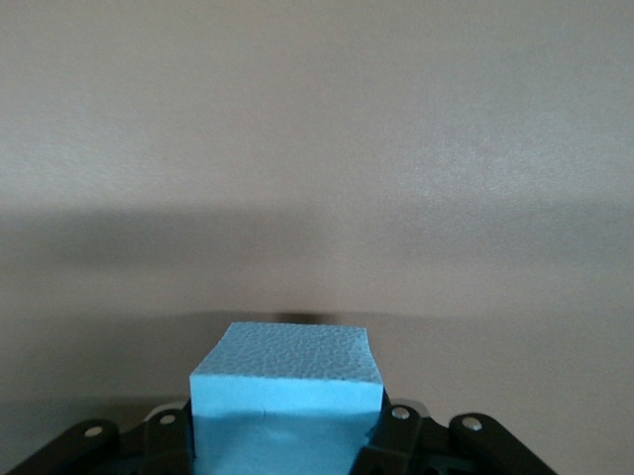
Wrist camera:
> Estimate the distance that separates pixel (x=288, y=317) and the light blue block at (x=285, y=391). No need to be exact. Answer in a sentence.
Going straight from pixel (x=288, y=317) to the light blue block at (x=285, y=391) covers 90 millimetres.
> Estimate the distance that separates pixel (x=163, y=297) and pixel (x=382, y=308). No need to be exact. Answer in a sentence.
Going straight from pixel (x=163, y=297) to pixel (x=382, y=308) covers 113 millimetres.
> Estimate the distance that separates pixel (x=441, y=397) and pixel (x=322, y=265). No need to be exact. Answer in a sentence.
Going straight from pixel (x=441, y=397) to pixel (x=322, y=265) covers 96 millimetres.
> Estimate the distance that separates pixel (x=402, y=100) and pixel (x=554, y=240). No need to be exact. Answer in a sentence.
Going straight from pixel (x=402, y=100) to pixel (x=554, y=240) covers 106 millimetres.
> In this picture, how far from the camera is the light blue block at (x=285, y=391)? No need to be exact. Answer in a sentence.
The light blue block at (x=285, y=391) sits 110 millimetres from the camera.
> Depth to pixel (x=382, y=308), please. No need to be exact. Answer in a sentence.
Pixel (x=382, y=308) is at a depth of 199 millimetres.
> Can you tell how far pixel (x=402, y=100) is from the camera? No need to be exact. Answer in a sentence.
The range from the camera to pixel (x=402, y=100) is 188 millimetres.
